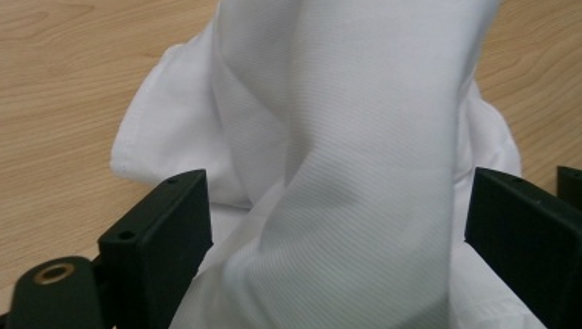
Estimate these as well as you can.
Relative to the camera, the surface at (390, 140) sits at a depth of 58 mm.
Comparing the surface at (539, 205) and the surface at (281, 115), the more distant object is the surface at (281, 115).
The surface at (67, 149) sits 164 mm from the camera.
